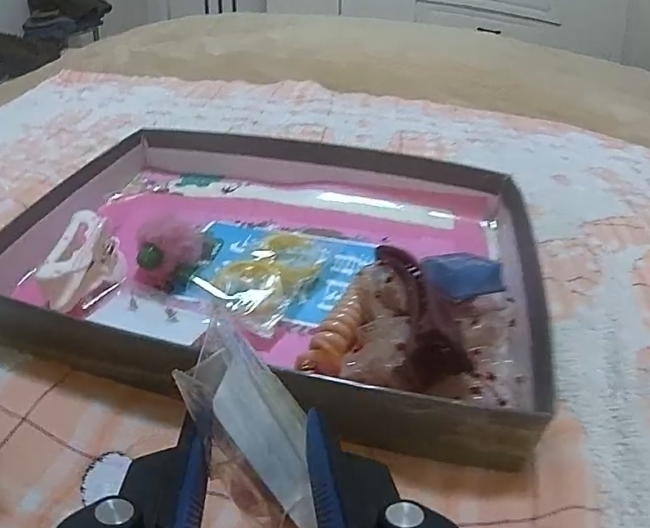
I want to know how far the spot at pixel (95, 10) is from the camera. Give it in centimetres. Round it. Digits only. 198
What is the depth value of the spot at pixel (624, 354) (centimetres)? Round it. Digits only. 25
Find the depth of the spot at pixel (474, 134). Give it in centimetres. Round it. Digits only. 52
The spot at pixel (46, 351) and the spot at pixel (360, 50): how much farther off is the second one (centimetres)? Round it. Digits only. 75
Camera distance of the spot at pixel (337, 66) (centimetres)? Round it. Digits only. 80
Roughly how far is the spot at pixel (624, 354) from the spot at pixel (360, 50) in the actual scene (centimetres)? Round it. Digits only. 87
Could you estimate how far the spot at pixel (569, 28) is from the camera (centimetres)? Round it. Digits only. 224
